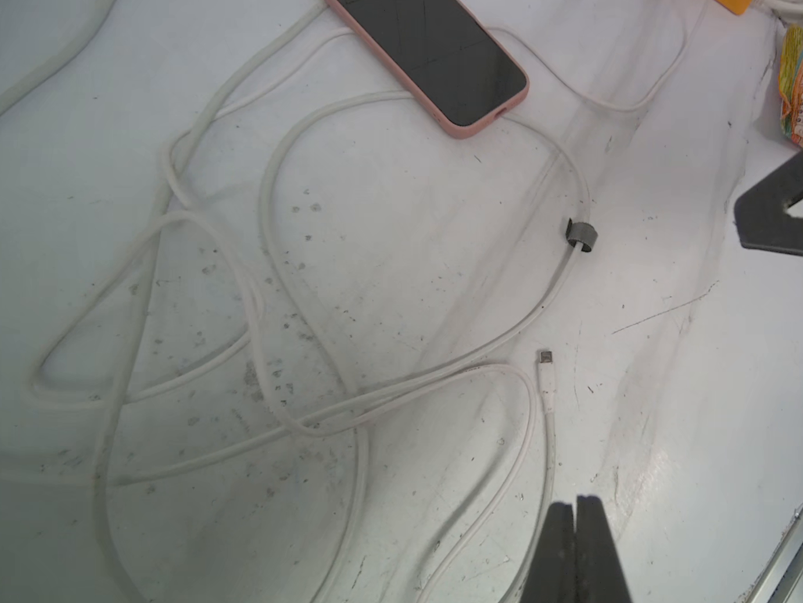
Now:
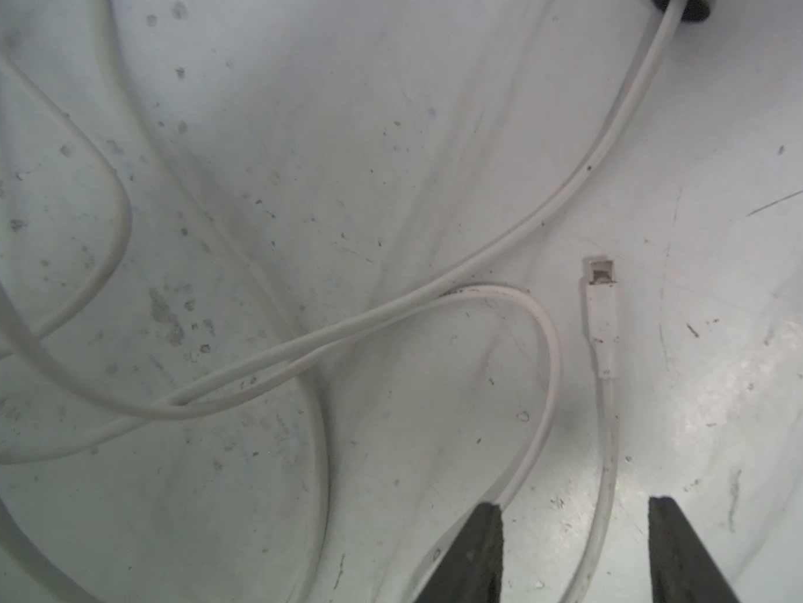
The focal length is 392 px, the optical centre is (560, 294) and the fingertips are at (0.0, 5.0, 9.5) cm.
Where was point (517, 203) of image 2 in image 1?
[503, 321]
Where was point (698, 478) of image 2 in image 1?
[597, 473]
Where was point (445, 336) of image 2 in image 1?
[456, 393]
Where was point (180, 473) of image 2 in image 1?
[234, 502]
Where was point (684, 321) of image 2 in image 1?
[586, 384]
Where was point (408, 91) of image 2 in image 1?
[447, 263]
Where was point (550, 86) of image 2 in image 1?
[522, 269]
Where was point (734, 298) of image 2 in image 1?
[608, 373]
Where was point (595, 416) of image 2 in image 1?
[543, 437]
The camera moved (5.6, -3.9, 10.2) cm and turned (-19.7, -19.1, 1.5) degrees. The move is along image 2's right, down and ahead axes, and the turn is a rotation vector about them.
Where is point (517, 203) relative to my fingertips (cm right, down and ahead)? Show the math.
Match in image 1: (503, 321)
Lens distortion: small
With the camera's turn undone = (503, 321) rotated by (19.7, 19.1, -1.5) degrees = (636, 181)
Parallax in x = 636 − 517 = 119 px
Pixels from centre = 636 − 560 = 76 px
Depth = (focal length × move right − pixels from centre × move ahead) / parallax = (392 × 5.6 − 76 × 10.2) / 119 = (2195.2 − 775.2) / 119 = 1420 / 119 = 11.9 cm
Right of the camera ≈ -1.3 cm
Down from the camera ≈ -2.6 cm
From the fingertips = (right, down, depth) − fingertips = (-1.3, -2.6, 11.9) − (0.0, 5.0, 9.5) = (-1.3, -7.6, 2.4) cm
Between the fingers? no
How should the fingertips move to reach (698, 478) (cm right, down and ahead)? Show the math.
Match in image 1: (597, 473)
Lens distortion: small
With the camera's turn undone = (597, 473) rotated by (19.7, 19.1, -1.5) degrees = (733, 332)
Parallax in y = 332 − 478 = -146 px
Pixels from centre = 332 − 294 = 38 px
Depth = (focal length × move down − pixels from centre × move ahead) / parallax = (392 × (-3.9) − 38 × 10.2) / (-146) = (-1528.8 − 387.6) / (-146) = -1916.4 / (-146) = 13.1 cm
Right of the camera ≈ 4.6 cm
Down from the camera ≈ 5.8 cm
From the fingertips = (right, down, depth) − fingertips = (4.6, 5.8, 13.1) − (0.0, 5.0, 9.5) = (4.6, 0.8, 3.6) cm
Between the fingers? no
